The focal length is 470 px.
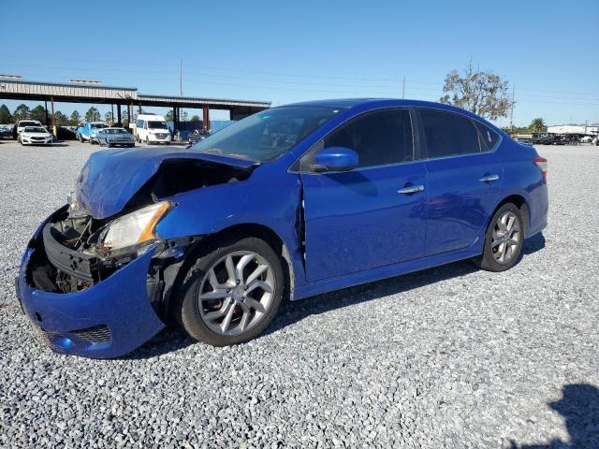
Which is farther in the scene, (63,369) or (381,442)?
(63,369)

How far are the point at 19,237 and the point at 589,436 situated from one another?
616 centimetres

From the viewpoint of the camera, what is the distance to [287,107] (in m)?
4.27

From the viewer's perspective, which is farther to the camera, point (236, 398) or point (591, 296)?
point (591, 296)

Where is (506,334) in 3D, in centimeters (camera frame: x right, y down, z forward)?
(149, 79, 340)

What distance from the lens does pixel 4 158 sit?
20.2 metres

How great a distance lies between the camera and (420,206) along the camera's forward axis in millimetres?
3777

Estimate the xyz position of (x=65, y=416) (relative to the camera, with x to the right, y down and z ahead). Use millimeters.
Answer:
(-1166, 961, 2365)

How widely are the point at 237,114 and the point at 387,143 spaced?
5506 cm

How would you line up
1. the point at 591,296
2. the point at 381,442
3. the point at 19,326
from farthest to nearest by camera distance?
1. the point at 591,296
2. the point at 19,326
3. the point at 381,442

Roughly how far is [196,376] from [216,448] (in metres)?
0.65

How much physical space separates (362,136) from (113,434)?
2.59m

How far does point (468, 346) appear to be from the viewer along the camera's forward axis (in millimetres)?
3205

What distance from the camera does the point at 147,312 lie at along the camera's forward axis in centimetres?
273

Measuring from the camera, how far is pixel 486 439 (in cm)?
227

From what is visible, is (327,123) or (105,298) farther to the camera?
(327,123)

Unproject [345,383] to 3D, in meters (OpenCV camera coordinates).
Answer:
(0.27, 0.91, 2.72)

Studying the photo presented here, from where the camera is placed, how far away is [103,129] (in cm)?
3294

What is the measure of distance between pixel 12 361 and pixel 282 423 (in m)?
1.74

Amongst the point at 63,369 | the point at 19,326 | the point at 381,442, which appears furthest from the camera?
the point at 19,326

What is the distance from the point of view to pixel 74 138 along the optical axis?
45.0 meters

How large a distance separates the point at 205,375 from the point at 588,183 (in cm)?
1348

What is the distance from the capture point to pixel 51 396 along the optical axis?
99.6 inches
